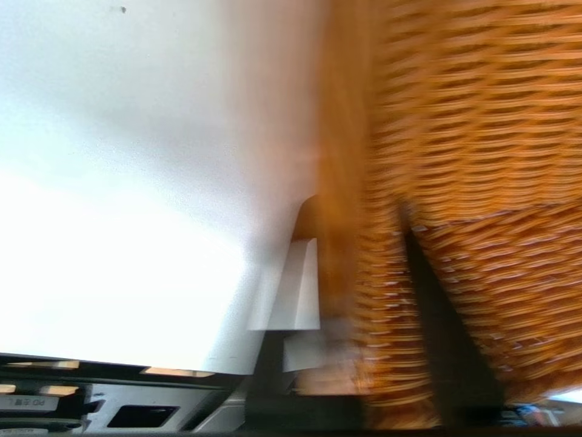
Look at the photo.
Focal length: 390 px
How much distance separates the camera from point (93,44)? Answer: 0.126 m
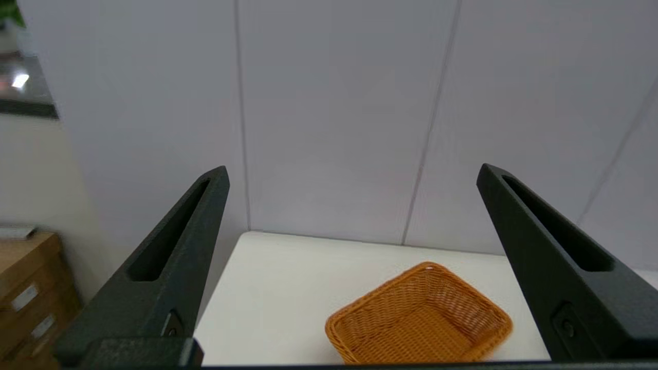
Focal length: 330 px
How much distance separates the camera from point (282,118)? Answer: 0.687 m
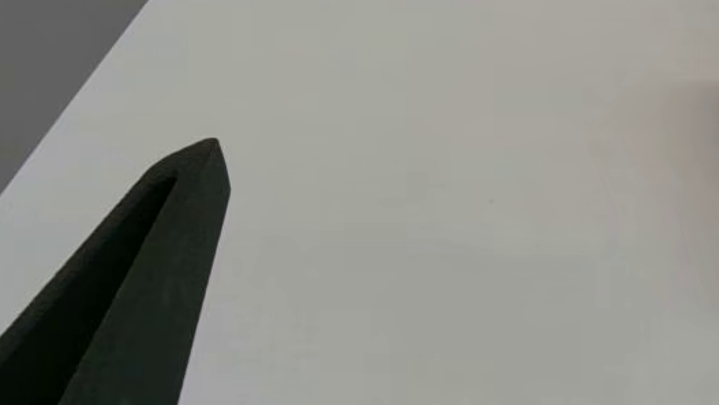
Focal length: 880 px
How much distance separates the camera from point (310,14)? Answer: 0.566 m
